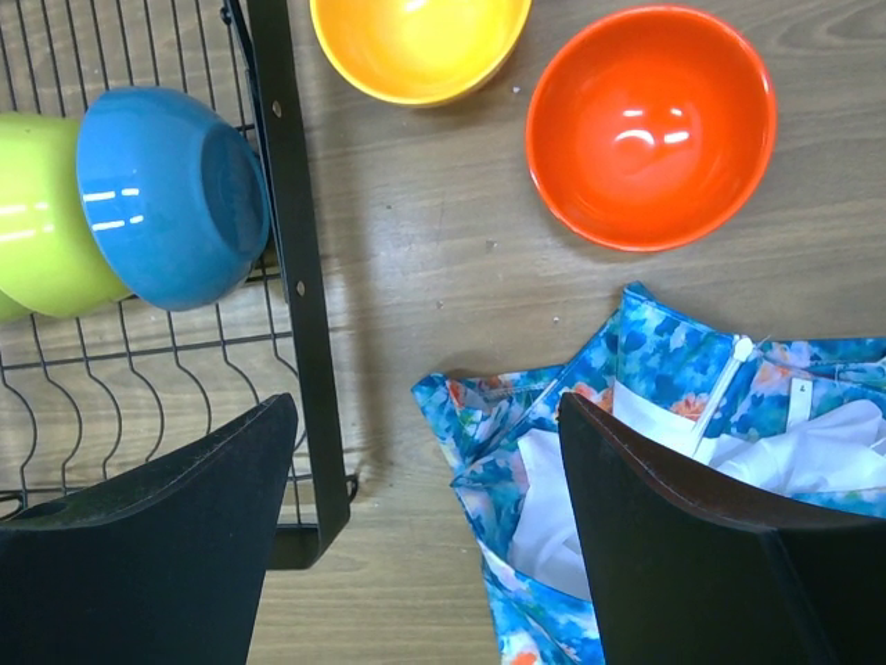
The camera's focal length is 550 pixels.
how far till the fingertips are even with the floral cloth seen at (665,402)
Options: 9.8 cm | 6.5 cm
6.5 cm
The orange-yellow bowl seen at (420,42): how far in front of the fingers, along the direction the hand points?
Options: 35.0 cm | 24.1 cm | 50.8 cm | 16.6 cm
24.1 cm
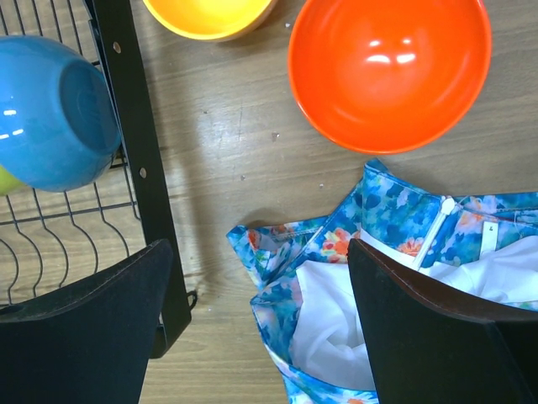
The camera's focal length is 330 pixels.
how far till the fingertips are even with the red-orange bowl seen at (388,72)
Options: 7.4 cm | 13.7 cm | 25.6 cm
13.7 cm
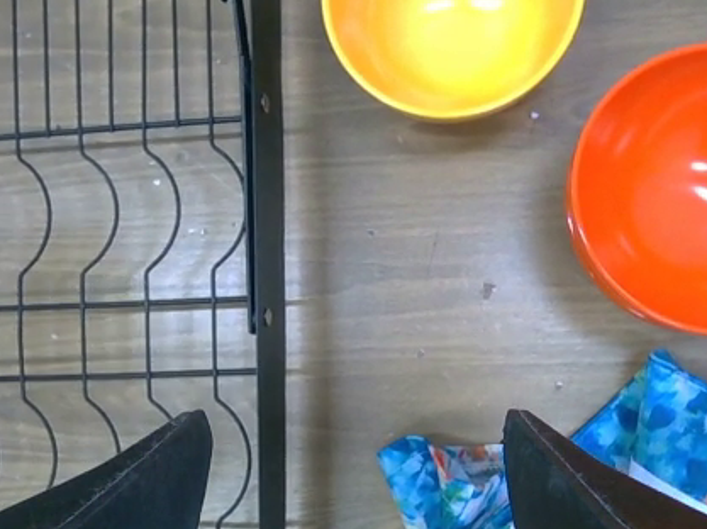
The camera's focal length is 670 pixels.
how far till the fingertips are even with the floral blue cloth seen at (694,436)
Options: 15.0 cm | 6.9 cm | 3.1 cm
6.9 cm
